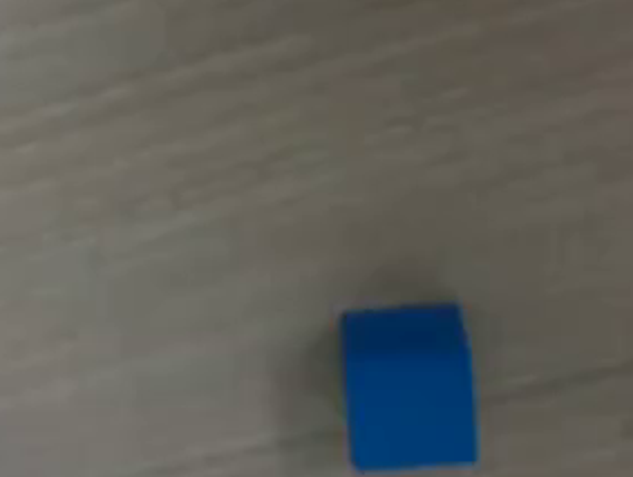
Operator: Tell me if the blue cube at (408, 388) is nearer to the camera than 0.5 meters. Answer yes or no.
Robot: Yes.
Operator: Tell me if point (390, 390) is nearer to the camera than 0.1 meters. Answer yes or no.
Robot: No.
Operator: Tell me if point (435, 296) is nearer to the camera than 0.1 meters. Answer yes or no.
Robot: No.
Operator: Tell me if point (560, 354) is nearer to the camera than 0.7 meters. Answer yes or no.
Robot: Yes.
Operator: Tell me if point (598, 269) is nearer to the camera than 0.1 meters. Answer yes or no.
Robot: No.
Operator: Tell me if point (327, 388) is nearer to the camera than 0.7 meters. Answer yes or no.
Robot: Yes.
